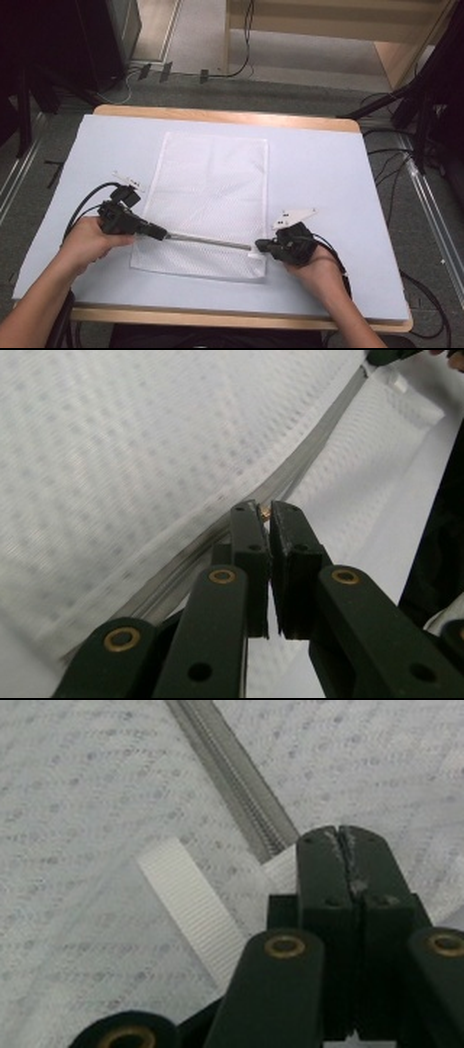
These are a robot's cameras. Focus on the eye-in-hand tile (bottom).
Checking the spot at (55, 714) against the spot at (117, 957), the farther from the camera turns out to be the spot at (55, 714).
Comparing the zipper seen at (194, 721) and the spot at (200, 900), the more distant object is the zipper seen at (194, 721).
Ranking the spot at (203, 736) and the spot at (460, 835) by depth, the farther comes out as the spot at (203, 736).
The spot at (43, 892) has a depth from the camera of 11 cm.
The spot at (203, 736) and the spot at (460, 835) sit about 7 cm from each other.
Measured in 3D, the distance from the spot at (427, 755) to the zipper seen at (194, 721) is 6 cm.
